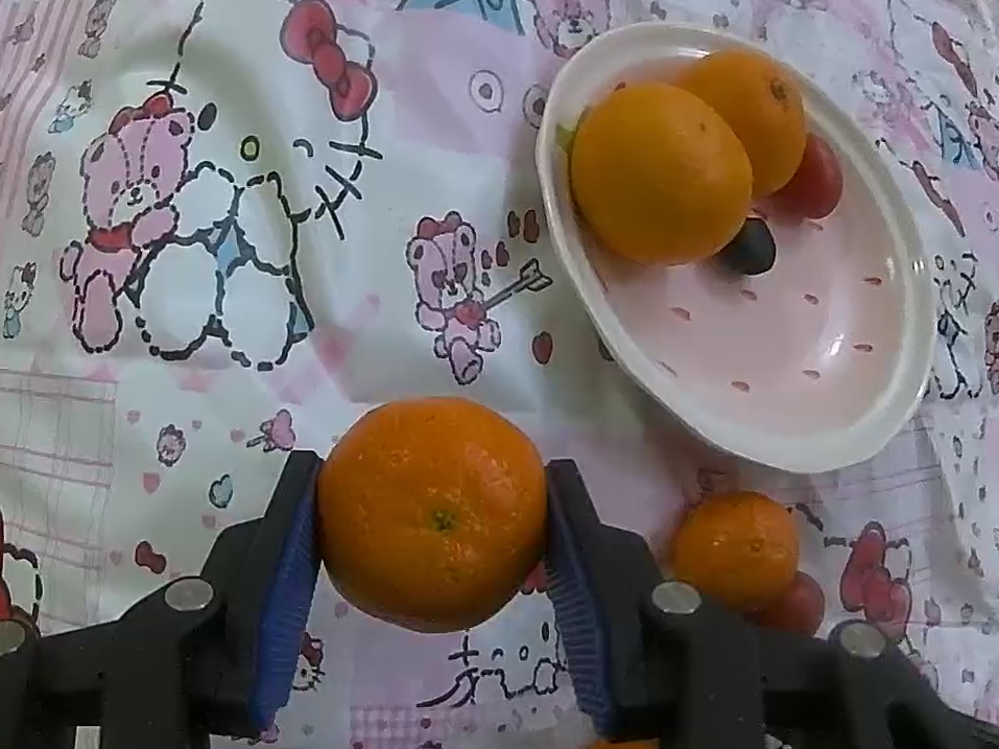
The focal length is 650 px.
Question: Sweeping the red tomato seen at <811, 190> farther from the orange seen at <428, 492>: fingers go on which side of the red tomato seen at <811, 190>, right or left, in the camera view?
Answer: left

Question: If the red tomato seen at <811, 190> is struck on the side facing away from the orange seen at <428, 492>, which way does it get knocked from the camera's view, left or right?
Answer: left

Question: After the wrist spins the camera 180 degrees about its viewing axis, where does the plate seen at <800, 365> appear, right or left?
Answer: left

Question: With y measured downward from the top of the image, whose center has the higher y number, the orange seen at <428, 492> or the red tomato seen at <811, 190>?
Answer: the orange

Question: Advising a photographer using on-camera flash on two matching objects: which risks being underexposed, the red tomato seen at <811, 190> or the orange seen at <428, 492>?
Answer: the red tomato

